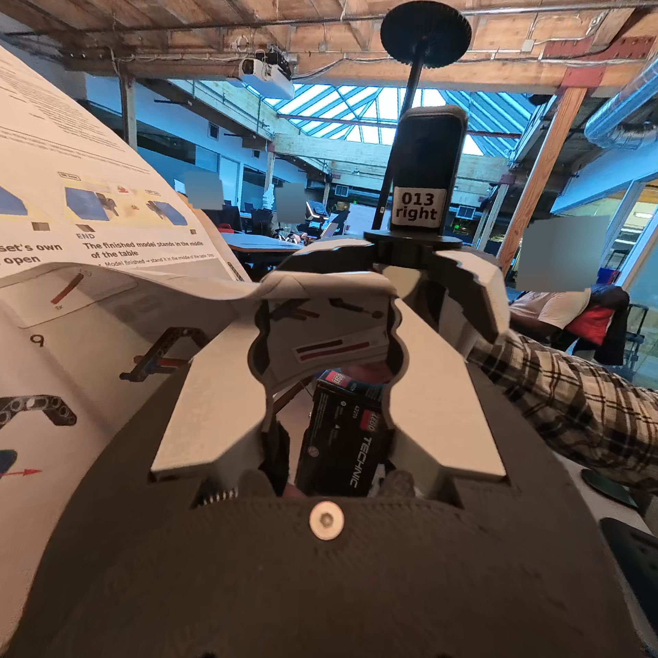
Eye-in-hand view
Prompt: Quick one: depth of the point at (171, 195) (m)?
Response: 0.28 meters

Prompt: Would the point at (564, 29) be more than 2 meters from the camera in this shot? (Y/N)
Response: Y

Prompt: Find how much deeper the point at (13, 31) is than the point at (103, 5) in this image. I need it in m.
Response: 0.68 meters

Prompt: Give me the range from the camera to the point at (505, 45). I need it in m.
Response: 3.10 meters

